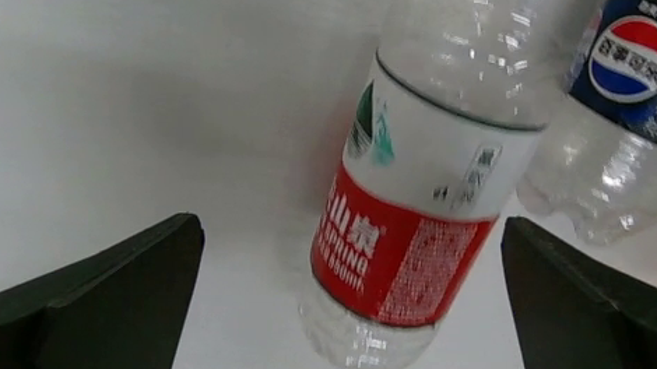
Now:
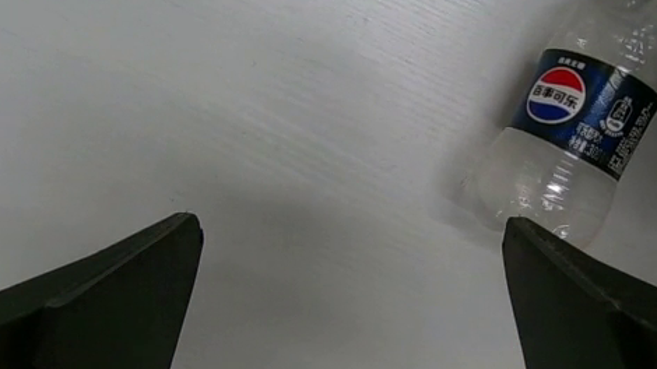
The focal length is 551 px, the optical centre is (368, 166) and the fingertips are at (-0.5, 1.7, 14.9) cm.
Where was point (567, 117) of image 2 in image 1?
[645, 93]
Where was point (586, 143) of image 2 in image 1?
out of view
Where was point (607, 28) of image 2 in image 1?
out of view
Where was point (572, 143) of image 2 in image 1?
[648, 127]
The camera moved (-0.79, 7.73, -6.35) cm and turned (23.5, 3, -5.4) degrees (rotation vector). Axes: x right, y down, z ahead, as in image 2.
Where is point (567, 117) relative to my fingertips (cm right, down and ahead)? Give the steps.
In image 1: (645, 93)
Lens distortion: small
Without the rotation = (645, 93) rotated by (-23.5, -3, 5.4) degrees = (615, 348)
Parallax in y = 348 - 117 = 231 px
Pixels from centre = 348 - 166 = 182 px
Depth = (focal length · move down - pixels from centre · move ahead) / parallax = (551 · 7.73 - 182 · (-6.35)) / 231 = (4259.23 - (-1155.7)) / 231 = 5414.93 / 231 = 23.4 cm
Right of the camera = (x - centre x) · depth / focal length = (567 - 368) · 23.4 / 551 = 8.5 cm
Down from the camera = (y - centre y) · depth / focal length = (117 - 166) · 23.4 / 551 = -2.1 cm
Offset = (right, down, depth) - fingertips = (8.5, -2.1, 23.4) - (-0.5, 1.7, 14.9) = (9.0, -3.8, 8.5) cm
Would closing now pinch that exact spot? no
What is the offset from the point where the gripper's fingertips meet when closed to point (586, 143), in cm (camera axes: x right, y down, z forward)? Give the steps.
In image 1: out of view, so can't triangulate
Depth by eye ≈ 23.3 cm
Right of the camera = (x - centre x) · depth / focal length = (586 - 368) · 23.3 / 551 = 9.2 cm
Down from the camera = (y - centre y) · depth / focal length = (143 - 166) · 23.3 / 551 = -1.0 cm
Offset = (right, down, depth) - fingertips = (9.2, -1.0, 23.3) - (-0.5, 1.7, 14.9) = (9.7, -2.7, 8.4) cm
Would closing now pinch that exact spot? no
